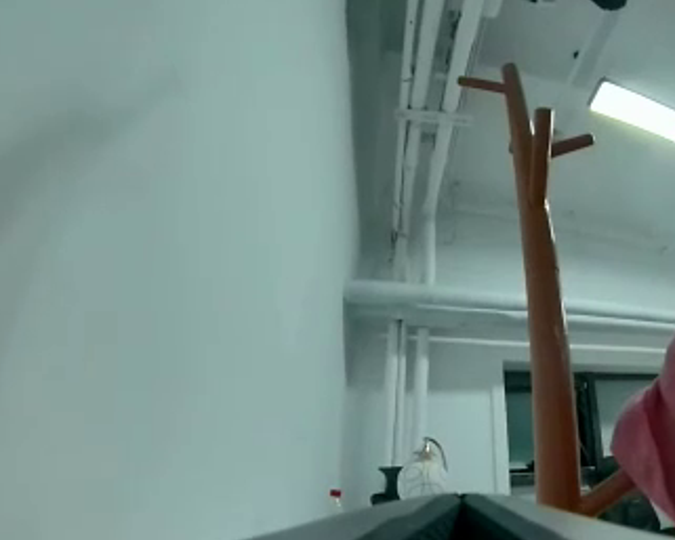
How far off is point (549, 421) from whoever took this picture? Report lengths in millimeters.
161 mm
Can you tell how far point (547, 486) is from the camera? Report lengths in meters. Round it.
0.14 m
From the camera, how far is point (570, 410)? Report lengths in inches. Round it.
6 in
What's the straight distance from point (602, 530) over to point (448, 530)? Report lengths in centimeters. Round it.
5 cm
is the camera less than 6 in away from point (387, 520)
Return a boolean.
True
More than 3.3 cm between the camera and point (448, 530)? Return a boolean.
True
